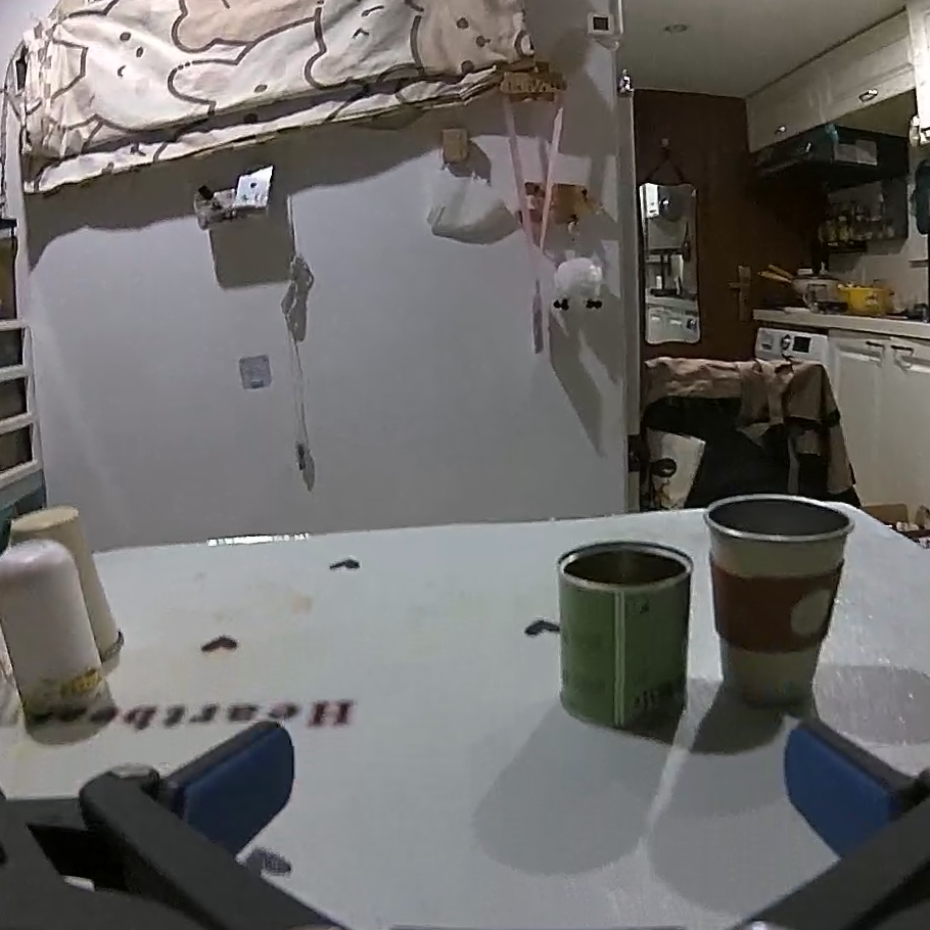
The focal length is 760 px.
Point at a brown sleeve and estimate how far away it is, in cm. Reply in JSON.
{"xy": [778, 609], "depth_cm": 38.4}
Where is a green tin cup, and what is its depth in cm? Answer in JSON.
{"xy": [623, 634], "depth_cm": 38.0}
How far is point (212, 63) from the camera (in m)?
1.038
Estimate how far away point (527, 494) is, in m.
1.363
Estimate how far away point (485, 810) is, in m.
0.333
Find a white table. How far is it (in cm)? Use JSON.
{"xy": [426, 648], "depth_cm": 50.0}
